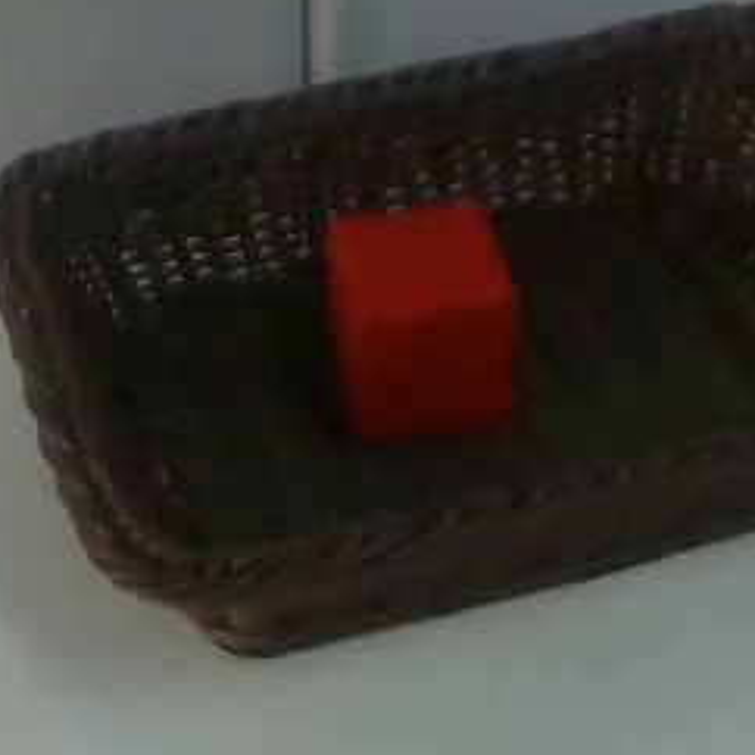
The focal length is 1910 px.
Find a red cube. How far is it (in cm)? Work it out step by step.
Pixel: (425, 304)
Opposite edges: (415, 212), (439, 432)
Span in the image = √((439 - 415)² + (432 - 212)²) = 221 px
Physical span ≈ 6.7 cm
Distance = focal length · physical span / span in the image = 1910 · 6.7 / 221 = 57.9 cm
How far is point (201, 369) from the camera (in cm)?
62.3
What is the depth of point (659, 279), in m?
0.65
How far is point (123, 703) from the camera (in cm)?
56.3
